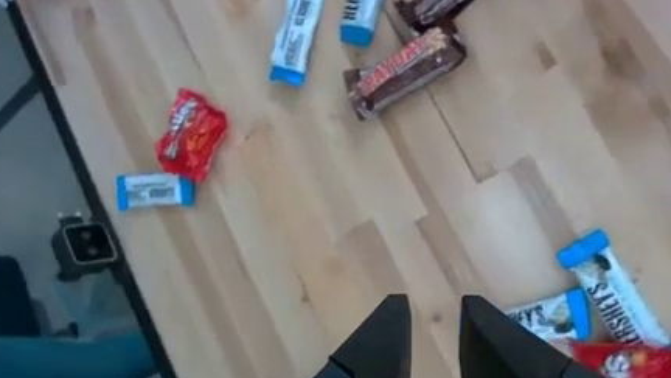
Q1. Moving the red pack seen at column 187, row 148 toward the dark brown candy bar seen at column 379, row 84: up or down, as seen in the picture?
A1. up

Q2. which way does the red pack need to move to get to the dark brown candy bar? left or right?
A2. right

Q3. Quick check: is the red pack too wide for fingers that open to 10 centimeters?
A3. no

